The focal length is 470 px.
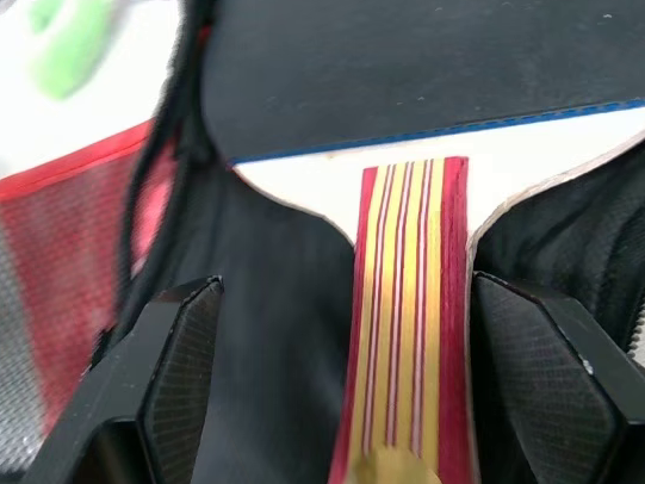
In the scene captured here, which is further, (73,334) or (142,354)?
(73,334)

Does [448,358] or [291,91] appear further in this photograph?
[291,91]

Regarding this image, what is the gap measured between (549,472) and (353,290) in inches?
1.99

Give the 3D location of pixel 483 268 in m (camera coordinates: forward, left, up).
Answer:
(0.109, -0.037, -0.006)

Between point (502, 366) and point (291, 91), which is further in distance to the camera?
point (291, 91)

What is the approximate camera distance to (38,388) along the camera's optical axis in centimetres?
14.7

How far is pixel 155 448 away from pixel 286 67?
113mm

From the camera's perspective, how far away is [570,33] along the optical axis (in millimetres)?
113

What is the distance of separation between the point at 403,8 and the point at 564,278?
8.3 centimetres

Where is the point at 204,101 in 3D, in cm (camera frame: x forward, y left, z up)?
(14.7, 3.7, 4.4)

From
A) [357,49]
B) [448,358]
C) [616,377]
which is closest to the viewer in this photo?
[616,377]

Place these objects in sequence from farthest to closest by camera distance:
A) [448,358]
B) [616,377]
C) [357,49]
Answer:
[357,49], [448,358], [616,377]

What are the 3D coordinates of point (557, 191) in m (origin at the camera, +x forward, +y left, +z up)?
(0.108, -0.052, 0.011)

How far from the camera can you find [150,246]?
14.5 cm

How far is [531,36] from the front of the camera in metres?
0.116

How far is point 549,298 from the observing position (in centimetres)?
7.9

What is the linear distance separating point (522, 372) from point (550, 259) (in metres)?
0.034

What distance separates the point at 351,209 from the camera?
0.376 feet

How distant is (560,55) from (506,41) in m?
0.013

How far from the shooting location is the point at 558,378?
7.2 cm

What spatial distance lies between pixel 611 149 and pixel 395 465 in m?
0.078

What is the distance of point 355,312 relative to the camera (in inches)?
4.09

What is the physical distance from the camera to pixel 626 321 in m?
0.098
